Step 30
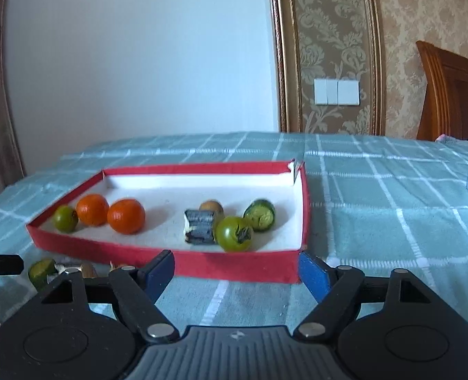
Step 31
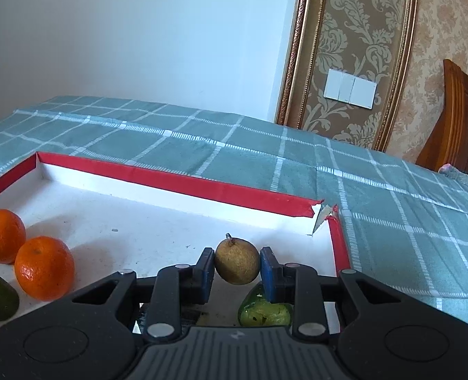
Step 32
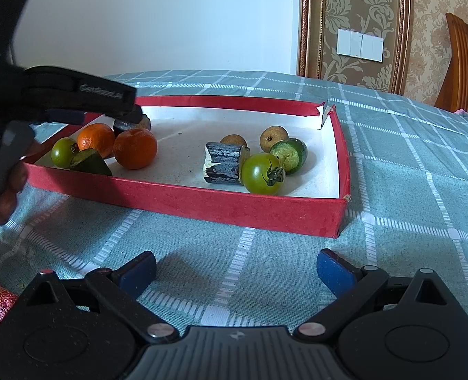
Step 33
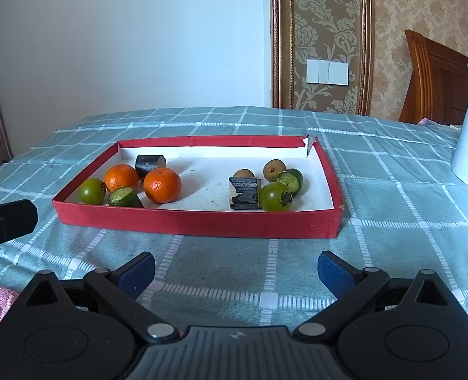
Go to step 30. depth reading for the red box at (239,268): 18.8 cm
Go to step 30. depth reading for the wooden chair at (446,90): 70.8 cm
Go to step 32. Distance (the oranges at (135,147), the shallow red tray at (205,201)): 10.3 cm
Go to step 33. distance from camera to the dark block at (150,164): 31.2 cm
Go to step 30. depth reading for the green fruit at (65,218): 26.6 cm
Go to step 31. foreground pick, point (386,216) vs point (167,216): point (167,216)
